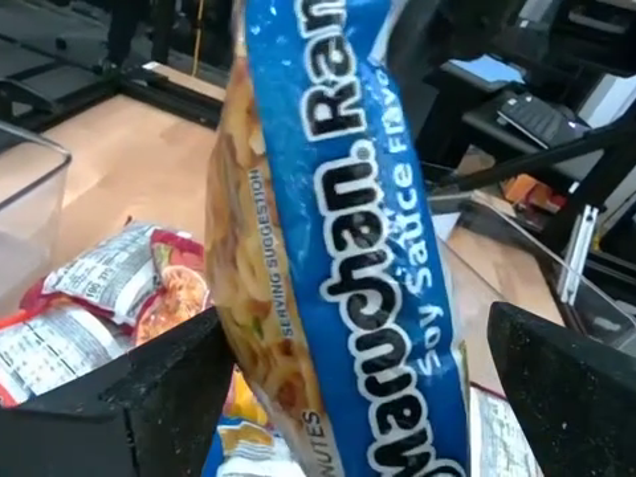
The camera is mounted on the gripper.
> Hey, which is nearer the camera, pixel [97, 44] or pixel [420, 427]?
pixel [420, 427]
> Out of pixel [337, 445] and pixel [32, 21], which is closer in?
pixel [337, 445]
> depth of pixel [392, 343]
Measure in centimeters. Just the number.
7
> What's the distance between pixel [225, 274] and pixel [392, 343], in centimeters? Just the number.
3
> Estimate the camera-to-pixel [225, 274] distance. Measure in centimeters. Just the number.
8
